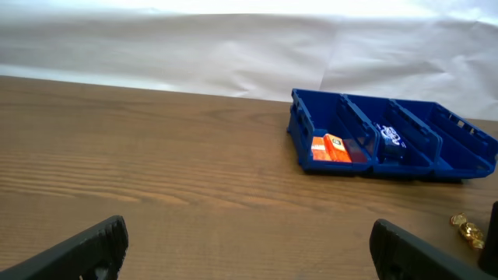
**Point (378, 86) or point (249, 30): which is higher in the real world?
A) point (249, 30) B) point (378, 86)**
A

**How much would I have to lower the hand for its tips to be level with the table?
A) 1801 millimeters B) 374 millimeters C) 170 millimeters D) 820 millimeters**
C

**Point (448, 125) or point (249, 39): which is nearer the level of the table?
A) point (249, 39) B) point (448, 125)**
B

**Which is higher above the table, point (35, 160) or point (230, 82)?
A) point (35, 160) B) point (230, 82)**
B

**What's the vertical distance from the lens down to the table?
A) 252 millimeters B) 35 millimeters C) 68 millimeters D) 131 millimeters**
A

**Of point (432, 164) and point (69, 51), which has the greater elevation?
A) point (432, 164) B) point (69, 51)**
B

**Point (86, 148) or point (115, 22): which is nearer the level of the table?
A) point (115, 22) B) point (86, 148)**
B

